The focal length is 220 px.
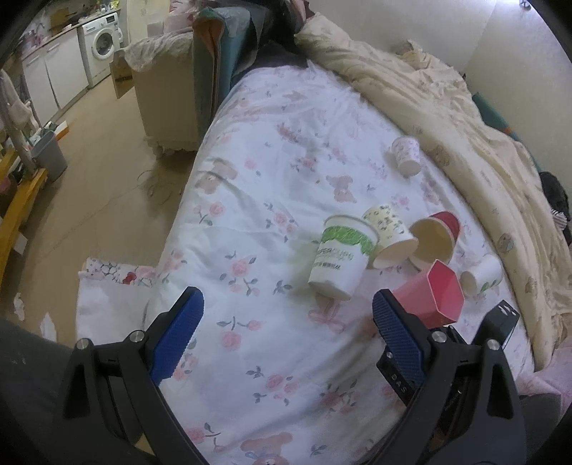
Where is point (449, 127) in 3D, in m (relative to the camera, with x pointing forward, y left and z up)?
(0.474, -0.489, 0.308)

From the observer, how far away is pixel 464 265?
336 mm

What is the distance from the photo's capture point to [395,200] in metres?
0.379

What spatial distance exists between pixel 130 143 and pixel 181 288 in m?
1.161

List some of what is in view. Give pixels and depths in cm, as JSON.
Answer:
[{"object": "cream quilt", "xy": [447, 118], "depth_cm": 58.2}]

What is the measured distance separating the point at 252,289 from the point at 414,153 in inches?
16.46

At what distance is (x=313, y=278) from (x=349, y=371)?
124 millimetres

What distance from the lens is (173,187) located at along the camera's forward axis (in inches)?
32.94

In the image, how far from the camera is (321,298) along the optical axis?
0.834 feet

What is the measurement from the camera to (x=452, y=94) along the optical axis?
29.66 inches

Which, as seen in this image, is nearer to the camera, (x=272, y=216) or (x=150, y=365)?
(x=150, y=365)

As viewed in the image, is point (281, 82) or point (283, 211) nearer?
point (283, 211)

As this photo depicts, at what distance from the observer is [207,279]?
22.3cm

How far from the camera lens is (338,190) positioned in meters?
0.350

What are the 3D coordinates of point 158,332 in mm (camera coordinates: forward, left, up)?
(71, 52, -42)

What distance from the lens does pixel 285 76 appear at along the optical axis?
1.695 ft

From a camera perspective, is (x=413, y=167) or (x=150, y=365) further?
(x=413, y=167)

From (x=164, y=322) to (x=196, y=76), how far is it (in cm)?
49.8
